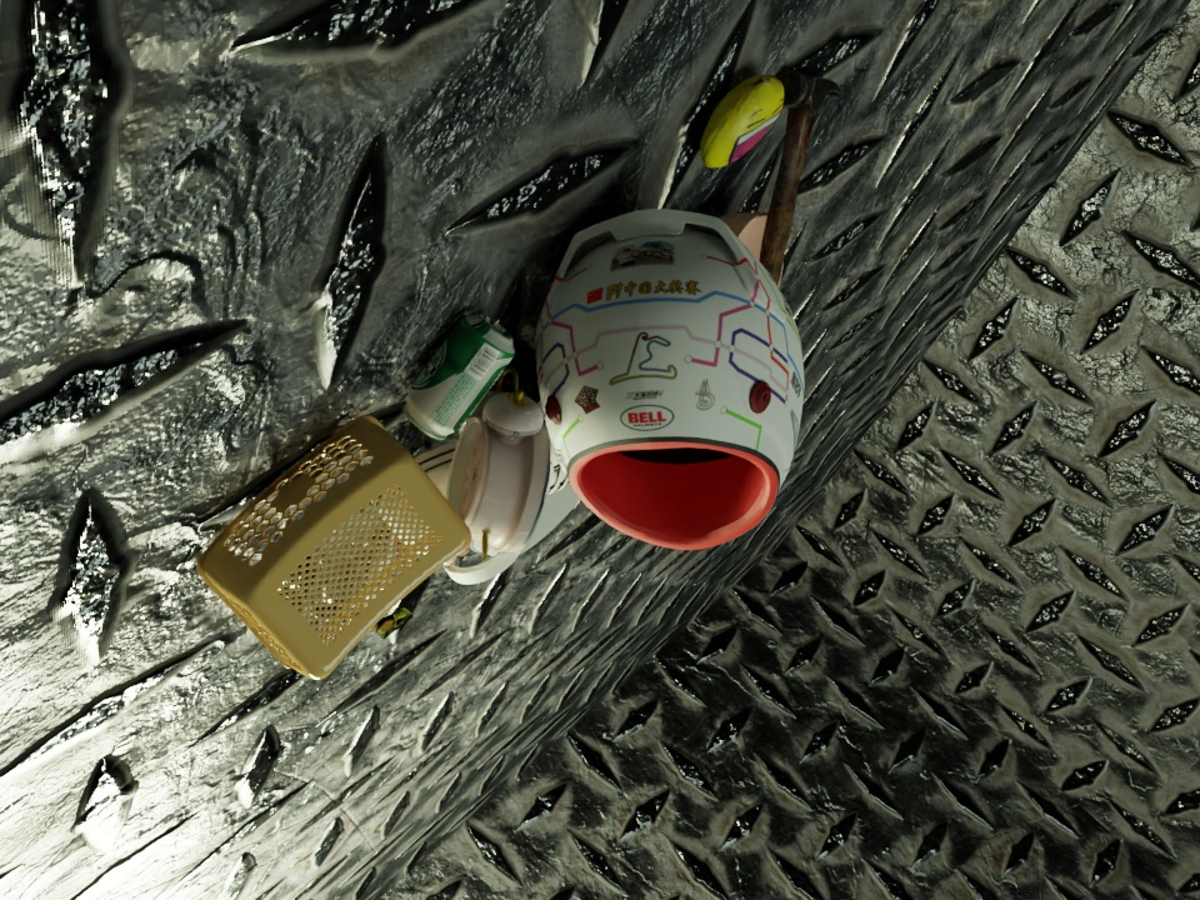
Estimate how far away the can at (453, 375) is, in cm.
93.3
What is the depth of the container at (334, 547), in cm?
90.3
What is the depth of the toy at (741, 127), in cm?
101.0
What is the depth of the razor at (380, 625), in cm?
118.1
